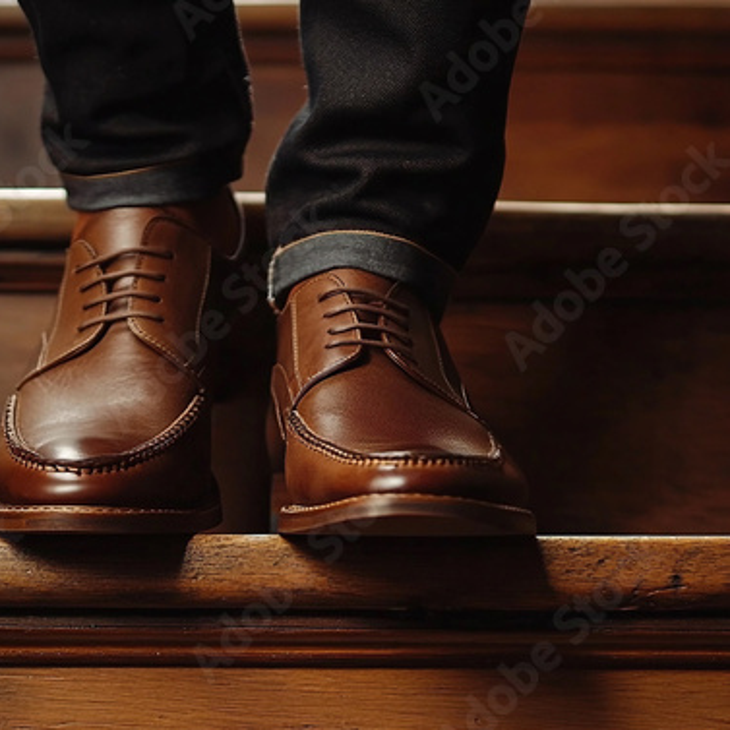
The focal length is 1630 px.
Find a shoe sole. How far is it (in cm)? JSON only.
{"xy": [407, 517], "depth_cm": 69.3}
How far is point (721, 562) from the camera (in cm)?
71.7
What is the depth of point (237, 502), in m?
0.901
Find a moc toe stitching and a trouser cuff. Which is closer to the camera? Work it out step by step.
Moc toe stitching: pixel (392, 459), depth ≈ 70.4 cm
Trouser cuff: pixel (363, 258), depth ≈ 77.5 cm
Compare the depths: 70.4 < 77.5
Answer: moc toe stitching
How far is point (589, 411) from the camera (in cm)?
90.2
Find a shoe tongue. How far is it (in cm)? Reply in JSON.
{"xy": [117, 241], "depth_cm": 81.2}
